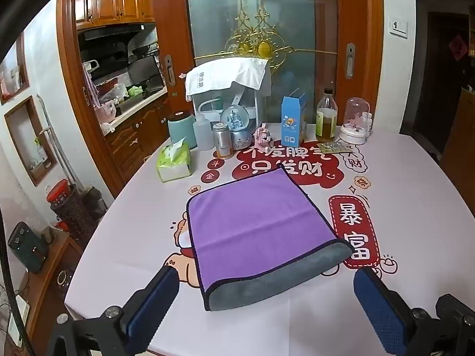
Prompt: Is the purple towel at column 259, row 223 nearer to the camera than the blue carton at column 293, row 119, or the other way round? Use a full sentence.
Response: Depth-wise, of the blue carton at column 293, row 119 and the purple towel at column 259, row 223, the nearer is the purple towel.

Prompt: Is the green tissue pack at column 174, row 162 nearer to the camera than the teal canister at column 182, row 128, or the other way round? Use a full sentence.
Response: Depth-wise, of the teal canister at column 182, row 128 and the green tissue pack at column 174, row 162, the nearer is the green tissue pack.

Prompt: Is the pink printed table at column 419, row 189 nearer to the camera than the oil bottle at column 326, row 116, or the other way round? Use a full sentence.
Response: Depth-wise, of the oil bottle at column 326, row 116 and the pink printed table at column 419, row 189, the nearer is the pink printed table.

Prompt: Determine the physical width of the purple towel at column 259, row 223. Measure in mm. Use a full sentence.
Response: Measured across, the purple towel at column 259, row 223 comes to 297 millimeters.

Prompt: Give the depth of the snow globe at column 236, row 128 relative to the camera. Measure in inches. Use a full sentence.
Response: The range from the camera to the snow globe at column 236, row 128 is 26.0 inches.

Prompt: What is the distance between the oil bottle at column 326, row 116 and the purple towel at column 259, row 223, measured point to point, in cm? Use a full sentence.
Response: From the oil bottle at column 326, row 116 to the purple towel at column 259, row 223 it is 45.8 centimeters.

